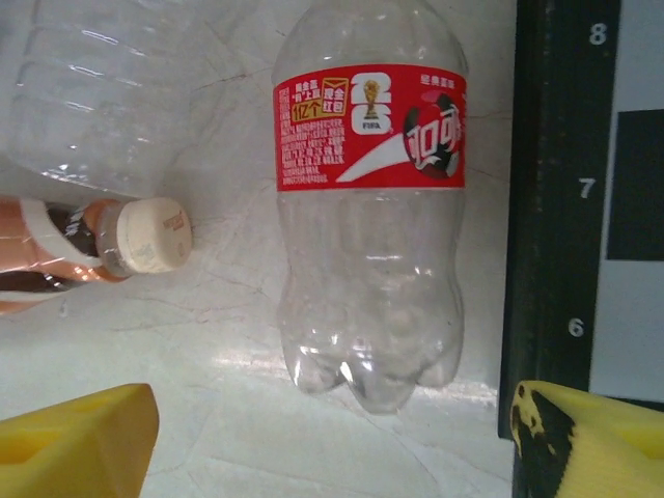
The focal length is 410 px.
Prompt: the depth at pixel (414,315) (mm)?
Response: Its depth is about 120 mm.

Prompt: How far apart are pixel (569,411) and pixel (557,140) in real space, point to point (mm)?
Response: Estimated: 72 mm.

Prompt: Is the separation between pixel (234,247) and the camera under 270 mm? Return a boolean.
Response: True

Prompt: Tell me which of pixel (285,165) and pixel (108,217) is more distant from the lens.
Response: My answer is pixel (108,217).

Prompt: Work out how far pixel (569,411) is from the camera's viewpoint. In mm, please.
Response: About 74 mm from the camera.

